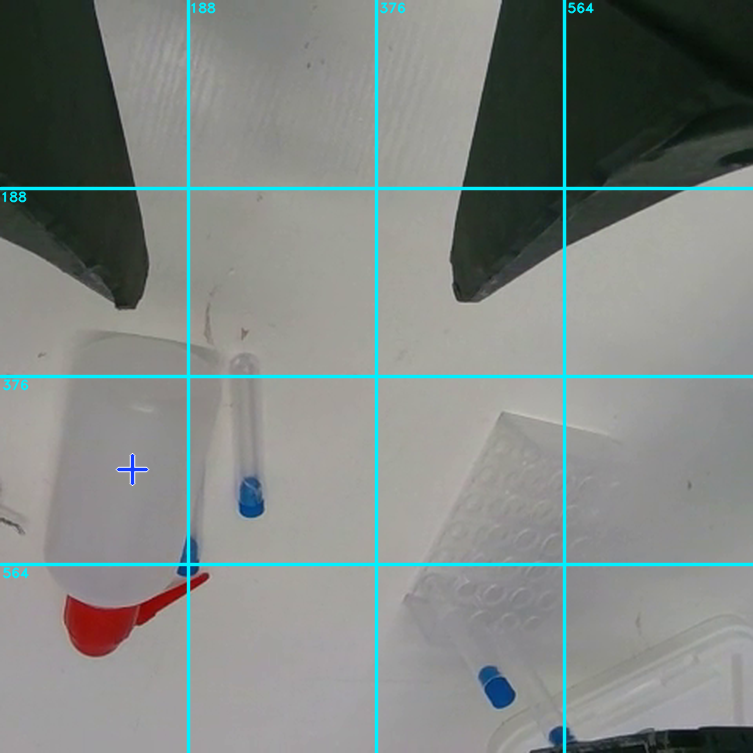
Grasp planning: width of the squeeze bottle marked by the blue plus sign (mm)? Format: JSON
{"answer_mm": 61}
